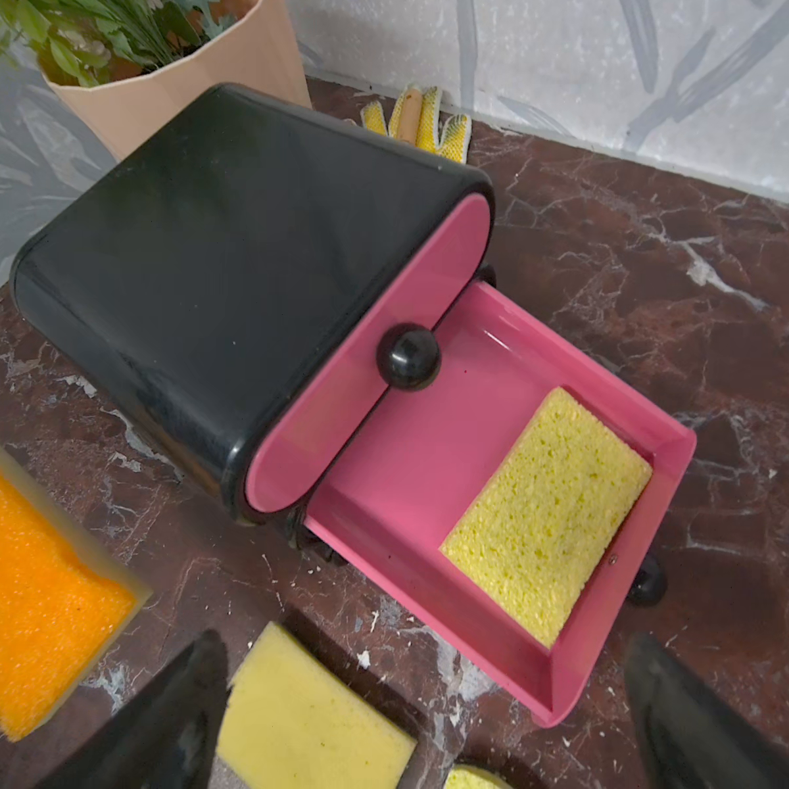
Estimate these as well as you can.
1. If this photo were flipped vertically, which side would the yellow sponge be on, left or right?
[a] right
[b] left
a
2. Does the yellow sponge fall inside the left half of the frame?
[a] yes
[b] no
b
